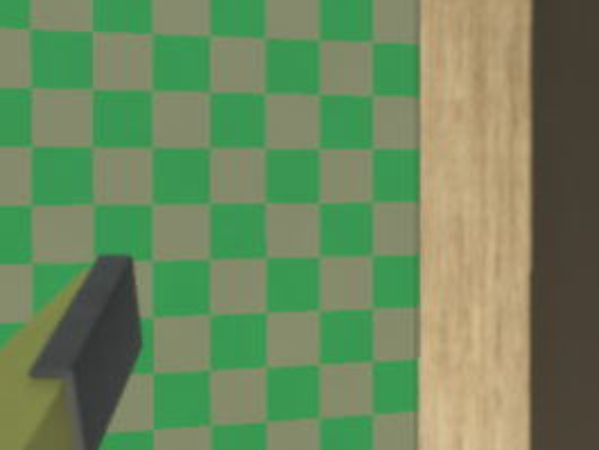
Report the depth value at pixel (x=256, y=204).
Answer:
Roughly 19.0 centimetres.
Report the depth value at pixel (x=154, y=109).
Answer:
Roughly 18.6 centimetres.
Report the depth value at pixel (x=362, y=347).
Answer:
Roughly 19.6 centimetres.
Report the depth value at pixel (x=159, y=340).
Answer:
Roughly 18.9 centimetres.
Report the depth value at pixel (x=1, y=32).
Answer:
Roughly 18.0 centimetres.
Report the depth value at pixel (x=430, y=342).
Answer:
Roughly 98.2 centimetres.
